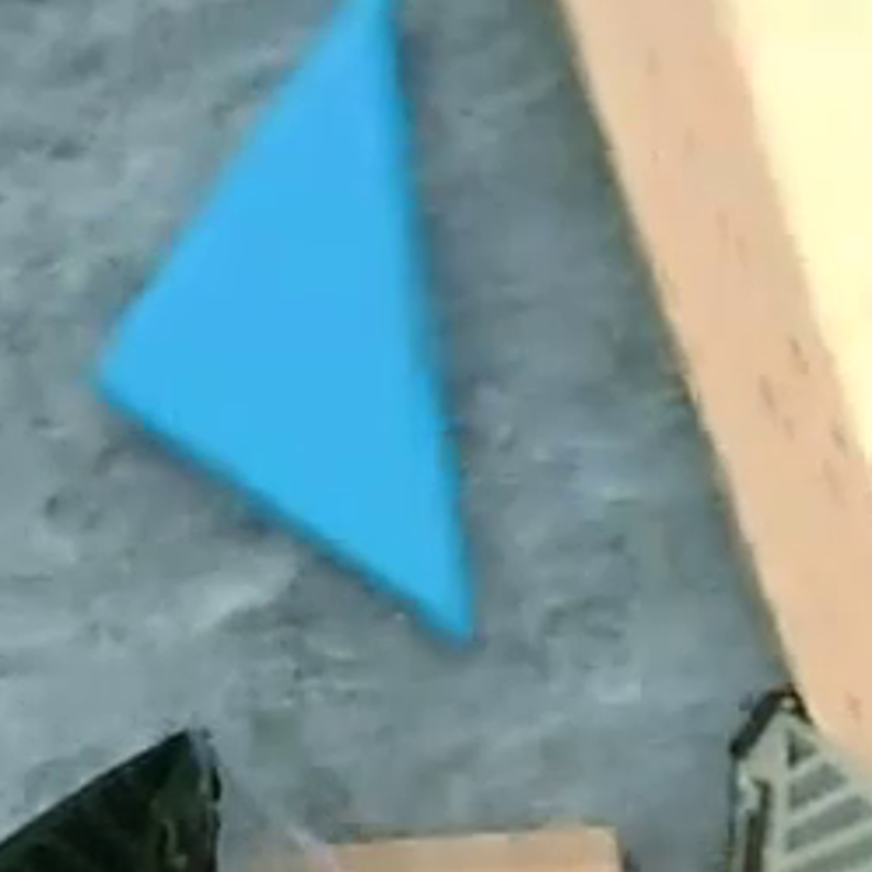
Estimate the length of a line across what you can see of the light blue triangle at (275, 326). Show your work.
Real size: about 2.3 cm
Opposite edges: (110, 348), (429, 306)
Size in the image = sqrt((429 - 110)^2 + (348 - 306)^2) = 322 px
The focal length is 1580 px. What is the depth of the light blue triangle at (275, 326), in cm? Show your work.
Distance from the camera = focal length * real size / size in the image = 1580 * 2.3 / 322 = 11.3 cm
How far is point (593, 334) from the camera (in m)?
0.12
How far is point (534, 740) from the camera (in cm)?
12.8
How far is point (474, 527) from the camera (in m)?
0.12
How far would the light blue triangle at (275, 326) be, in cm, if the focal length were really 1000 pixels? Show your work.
Distance from the camera = focal length * real size / size in the image = 1000 * 2.3 / 322 = 7.1 cm
